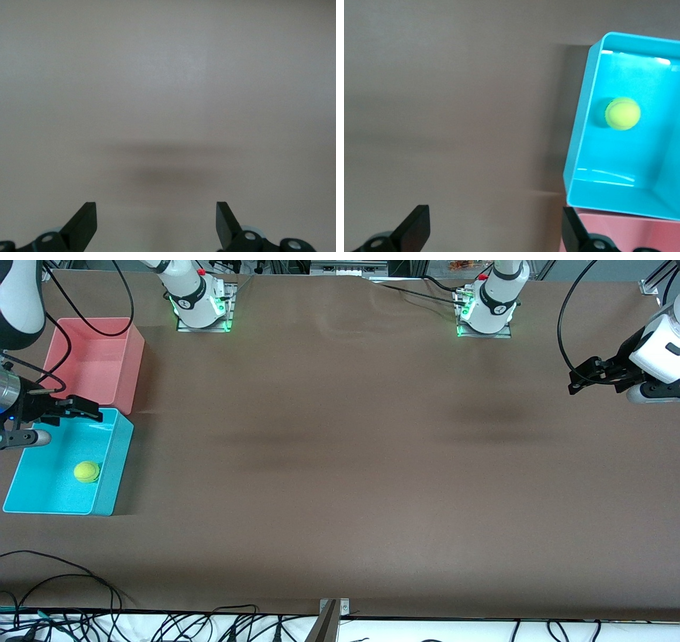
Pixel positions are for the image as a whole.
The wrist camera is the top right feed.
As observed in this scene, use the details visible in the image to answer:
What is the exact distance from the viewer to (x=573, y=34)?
0.448 meters

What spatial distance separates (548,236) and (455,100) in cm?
39.9

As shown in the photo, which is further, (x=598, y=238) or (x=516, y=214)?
(x=516, y=214)

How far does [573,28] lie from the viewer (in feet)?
1.463

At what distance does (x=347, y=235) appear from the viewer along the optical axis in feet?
1.877

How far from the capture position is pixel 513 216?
0.546 meters

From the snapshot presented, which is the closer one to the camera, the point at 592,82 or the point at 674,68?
the point at 592,82

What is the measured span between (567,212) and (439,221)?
0.504 meters

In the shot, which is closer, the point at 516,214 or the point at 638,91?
the point at 638,91

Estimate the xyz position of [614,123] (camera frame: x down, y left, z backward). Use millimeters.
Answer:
(-6, -200, -437)

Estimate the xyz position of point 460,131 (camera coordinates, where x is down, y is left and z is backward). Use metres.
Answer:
(0.012, 0.113, -0.500)

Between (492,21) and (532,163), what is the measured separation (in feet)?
1.019

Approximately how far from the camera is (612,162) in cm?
51.1

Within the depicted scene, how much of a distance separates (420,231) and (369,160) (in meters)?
0.477

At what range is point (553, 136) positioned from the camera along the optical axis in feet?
1.634

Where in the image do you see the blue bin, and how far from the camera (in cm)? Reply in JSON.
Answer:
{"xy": [581, 139], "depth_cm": 40.2}

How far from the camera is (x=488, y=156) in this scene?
0.512 meters

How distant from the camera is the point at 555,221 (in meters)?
0.546
